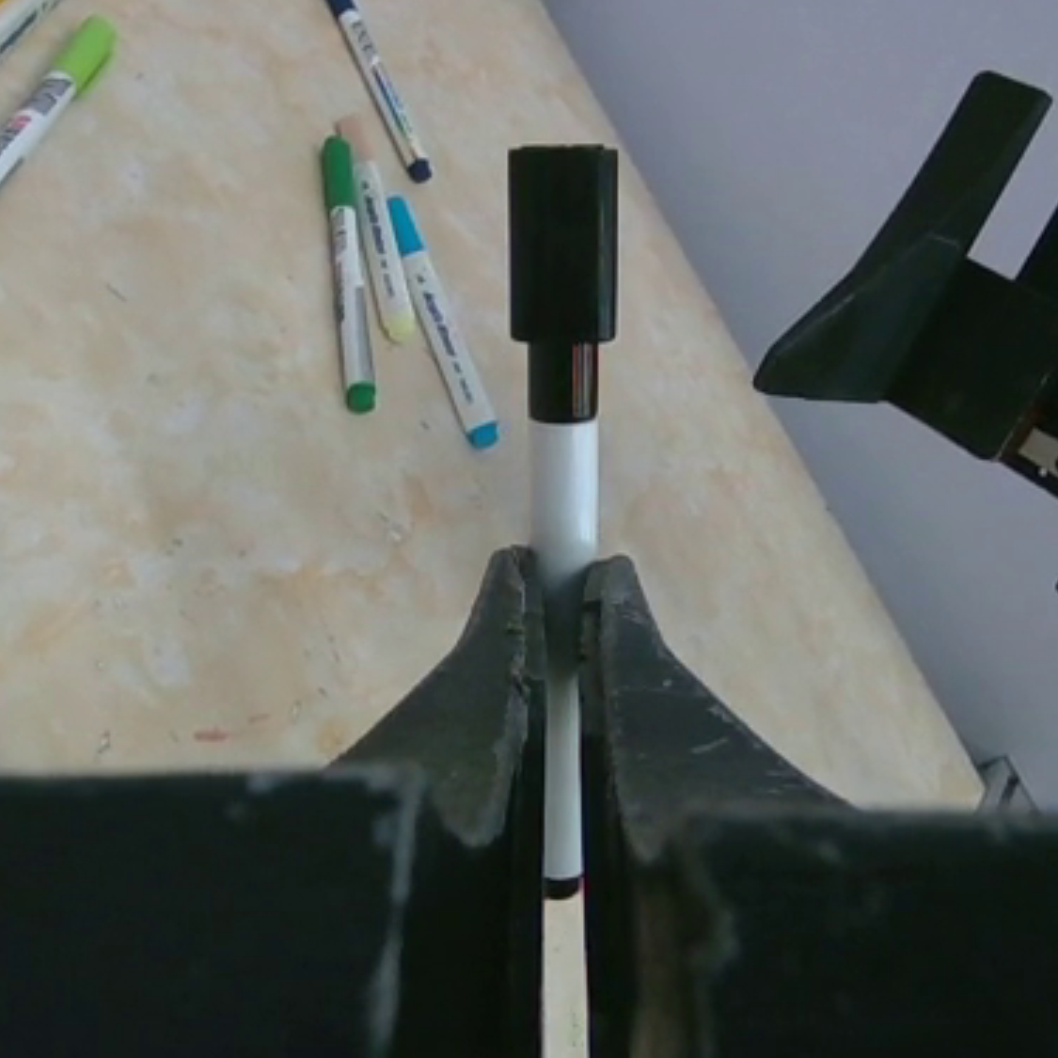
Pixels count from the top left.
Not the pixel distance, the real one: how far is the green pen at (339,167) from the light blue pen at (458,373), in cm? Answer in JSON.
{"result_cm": 10.1}
